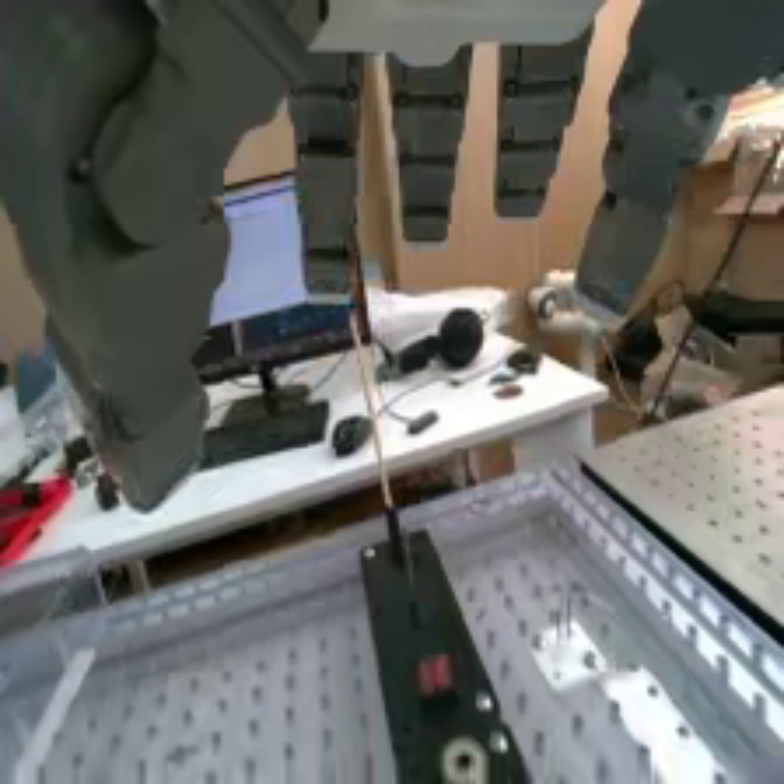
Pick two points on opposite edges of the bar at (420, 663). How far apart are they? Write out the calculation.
Physical span ≈ 6.5 cm
Endpoints: (379, 680), (470, 643)
Span in pixels = √((470 − 379)² + (680 − 643)²) = 98 px
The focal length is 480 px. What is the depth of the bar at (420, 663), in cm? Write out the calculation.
Depth = focal length × physical span ÷ span in pixels = 480 × 6.5 ÷ 98 = 31.8 cm
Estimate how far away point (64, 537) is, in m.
0.78
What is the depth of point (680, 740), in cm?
25.9
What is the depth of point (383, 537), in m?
0.48
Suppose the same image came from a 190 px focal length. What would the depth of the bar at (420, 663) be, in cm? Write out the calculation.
Depth = focal length × physical span ÷ span in pixels = 190 × 6.5 ÷ 98 = 12.6 cm
